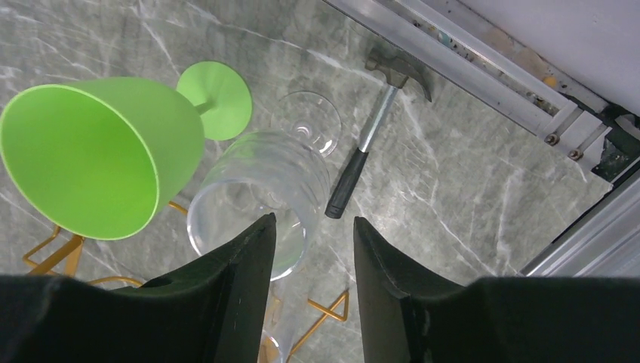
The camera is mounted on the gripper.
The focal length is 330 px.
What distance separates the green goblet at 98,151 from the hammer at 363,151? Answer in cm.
20.5
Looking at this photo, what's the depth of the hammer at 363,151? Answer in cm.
30.7
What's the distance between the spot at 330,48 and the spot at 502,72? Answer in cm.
15.5
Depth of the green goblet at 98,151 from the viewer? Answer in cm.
20.0
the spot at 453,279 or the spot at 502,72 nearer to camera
spot at 502,72
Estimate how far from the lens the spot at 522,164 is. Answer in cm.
30.9
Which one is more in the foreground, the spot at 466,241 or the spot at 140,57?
spot at 140,57
